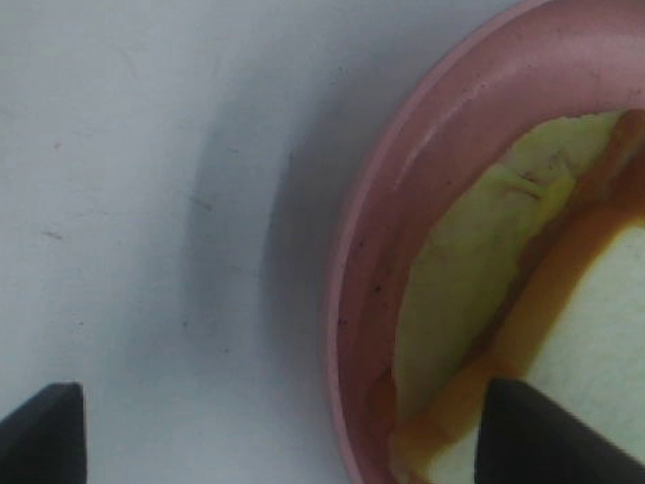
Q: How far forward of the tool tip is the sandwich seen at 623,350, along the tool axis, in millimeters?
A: I'd say 64 mm.
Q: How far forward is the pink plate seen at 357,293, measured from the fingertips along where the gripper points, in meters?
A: Close to 0.09 m.
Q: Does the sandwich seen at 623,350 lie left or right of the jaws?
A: From what I can see, right.
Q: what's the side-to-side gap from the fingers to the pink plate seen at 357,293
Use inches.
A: Roughly 1 in to the right for the pink plate seen at 357,293.
